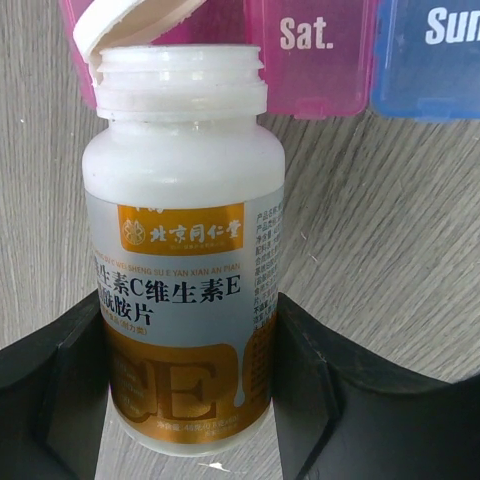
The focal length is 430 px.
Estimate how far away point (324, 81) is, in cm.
10.3
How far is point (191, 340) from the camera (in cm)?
10.1
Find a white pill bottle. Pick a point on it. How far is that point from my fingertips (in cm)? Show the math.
Where the fingertips would meet: pixel (187, 294), depth ≈ 14.9 cm
White pill bottle: pixel (183, 162), depth ≈ 8.7 cm
Forward = object depth - fingertip depth = 8.7 - 14.9 = -6.2 cm
Right of the fingertips ≈ 0.1 cm
Down from the fingertips ≈ -3.4 cm
Total distance = √(forward² + right² + down²) = √((-6.2)² + 0.1² + (-3.4)²) = 7.1 cm
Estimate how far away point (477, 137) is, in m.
0.12
